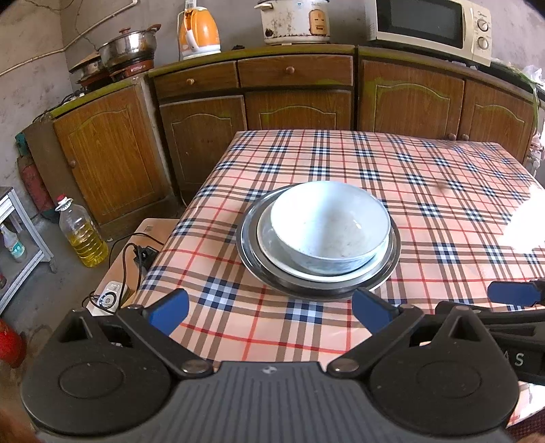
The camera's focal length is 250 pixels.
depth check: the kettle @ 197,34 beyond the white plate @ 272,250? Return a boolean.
true
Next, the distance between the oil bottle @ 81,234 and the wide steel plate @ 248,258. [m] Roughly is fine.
0.98
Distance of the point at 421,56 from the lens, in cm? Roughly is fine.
55
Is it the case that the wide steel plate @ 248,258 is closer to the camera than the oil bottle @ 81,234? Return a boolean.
true
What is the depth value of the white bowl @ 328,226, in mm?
318
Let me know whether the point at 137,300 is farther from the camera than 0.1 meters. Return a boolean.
true
